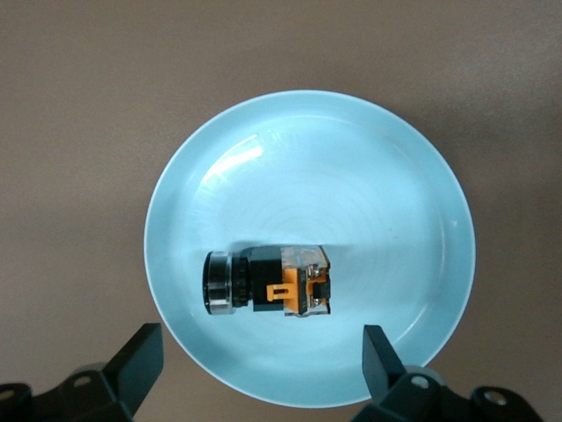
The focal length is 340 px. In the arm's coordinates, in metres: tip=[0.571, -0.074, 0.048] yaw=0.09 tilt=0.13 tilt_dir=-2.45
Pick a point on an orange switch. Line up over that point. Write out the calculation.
Orange switch: at (268, 281)
Going straight down, the gripper lands at: (276, 297)
Error right in the image ≈ 0.001 m
Error up in the image ≈ 0.025 m
Image right, in the arm's axes = (cos(yaw), sin(yaw)) = (cos(0.09), sin(0.09)) = (0.996, 0.090)
Image up, in the arm's axes = (-sin(yaw), cos(yaw)) = (-0.090, 0.996)
Move = error right * image right + error up * image up = 0.001 * (0.996, 0.090) + 0.025 * (-0.090, 0.996) = (-0.001, 0.025) m
Goal = tip + move = (0.571, -0.074) + (-0.001, 0.025) = (0.570, -0.049) m
Length of the move = sqrt((-0.001)^2 + 0.025^2) = 0.025 m
Lined up already (within 0.02 m)? 0.025 >= 0.02, so no
